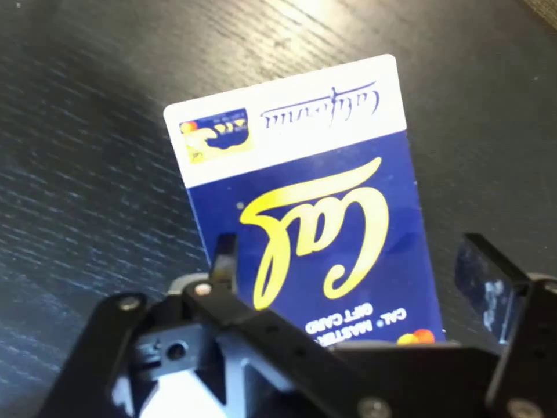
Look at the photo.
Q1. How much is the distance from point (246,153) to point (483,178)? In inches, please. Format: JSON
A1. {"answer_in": 4.3}

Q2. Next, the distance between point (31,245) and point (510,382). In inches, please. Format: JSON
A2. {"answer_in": 6.1}

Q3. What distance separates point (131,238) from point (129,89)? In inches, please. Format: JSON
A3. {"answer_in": 2.2}

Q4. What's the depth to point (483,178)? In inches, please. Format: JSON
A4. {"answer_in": 7.6}

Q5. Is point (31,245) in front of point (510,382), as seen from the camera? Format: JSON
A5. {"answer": false}

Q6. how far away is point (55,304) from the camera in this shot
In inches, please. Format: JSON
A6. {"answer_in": 6.3}

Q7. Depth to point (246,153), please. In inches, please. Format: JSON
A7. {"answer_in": 6.5}

